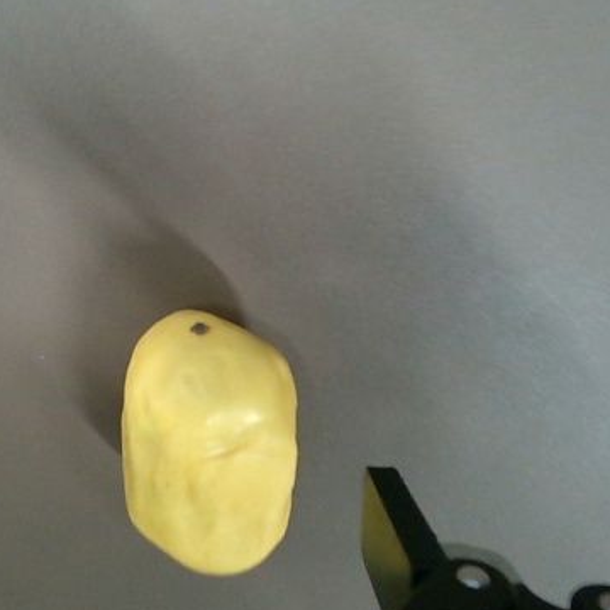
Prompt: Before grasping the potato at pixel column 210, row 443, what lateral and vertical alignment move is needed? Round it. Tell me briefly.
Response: 0.01 m to the right and 0.02 m up, roughly.

